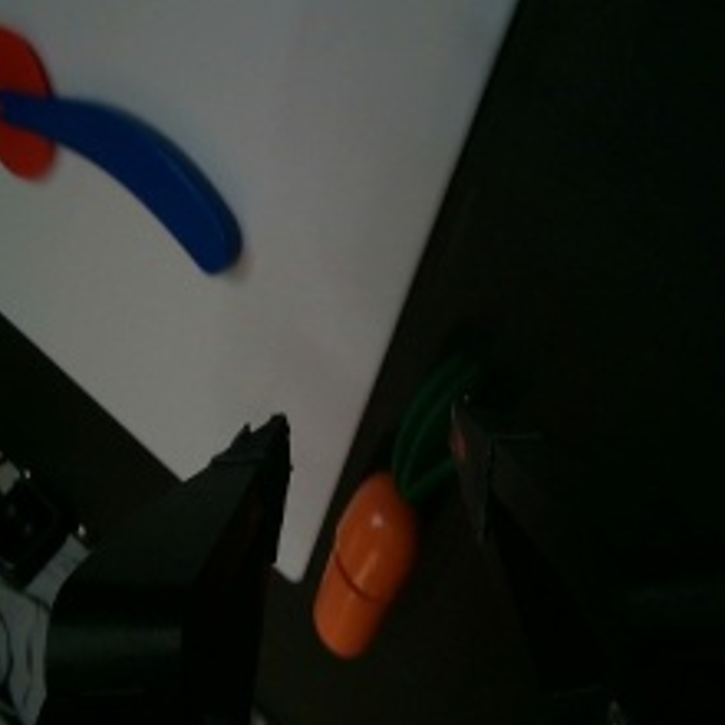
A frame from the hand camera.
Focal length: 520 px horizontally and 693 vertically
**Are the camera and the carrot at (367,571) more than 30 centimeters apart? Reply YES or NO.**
NO

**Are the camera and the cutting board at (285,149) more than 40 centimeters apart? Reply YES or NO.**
NO

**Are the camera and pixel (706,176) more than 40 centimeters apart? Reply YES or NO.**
NO

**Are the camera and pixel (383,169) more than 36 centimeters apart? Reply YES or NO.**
NO

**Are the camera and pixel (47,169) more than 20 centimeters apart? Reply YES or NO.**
YES

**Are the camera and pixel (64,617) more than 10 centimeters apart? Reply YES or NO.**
NO

